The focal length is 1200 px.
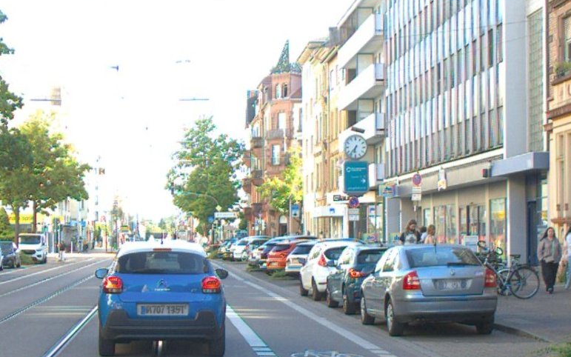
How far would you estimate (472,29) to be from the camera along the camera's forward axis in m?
50.2

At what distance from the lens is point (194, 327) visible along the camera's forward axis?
15.0 metres

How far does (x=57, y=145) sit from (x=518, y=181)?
3919 centimetres

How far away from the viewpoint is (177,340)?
15014 mm

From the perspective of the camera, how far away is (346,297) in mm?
25695

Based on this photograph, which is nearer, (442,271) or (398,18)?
(442,271)

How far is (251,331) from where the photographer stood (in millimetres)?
20165

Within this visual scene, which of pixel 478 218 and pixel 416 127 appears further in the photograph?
pixel 416 127

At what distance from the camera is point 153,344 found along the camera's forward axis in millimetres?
15098

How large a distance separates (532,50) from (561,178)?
10.5 metres

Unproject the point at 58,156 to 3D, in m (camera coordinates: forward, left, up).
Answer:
(76.37, 14.64, 1.33)

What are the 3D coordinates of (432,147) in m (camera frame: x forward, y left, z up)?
(57.55, -6.92, 1.38)

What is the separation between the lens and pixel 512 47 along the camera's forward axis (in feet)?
148

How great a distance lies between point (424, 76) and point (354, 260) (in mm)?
34688

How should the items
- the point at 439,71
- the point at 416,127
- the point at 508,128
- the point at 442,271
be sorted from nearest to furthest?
the point at 442,271 → the point at 508,128 → the point at 439,71 → the point at 416,127

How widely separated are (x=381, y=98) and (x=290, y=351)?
190ft

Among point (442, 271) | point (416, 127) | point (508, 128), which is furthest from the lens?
point (416, 127)

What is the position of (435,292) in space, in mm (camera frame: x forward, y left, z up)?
(19247, -2385, -1729)

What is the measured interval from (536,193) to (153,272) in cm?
3018

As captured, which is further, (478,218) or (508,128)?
(478,218)

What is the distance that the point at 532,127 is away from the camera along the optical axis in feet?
147

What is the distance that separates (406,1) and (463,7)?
11.6 meters

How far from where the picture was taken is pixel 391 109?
67787mm
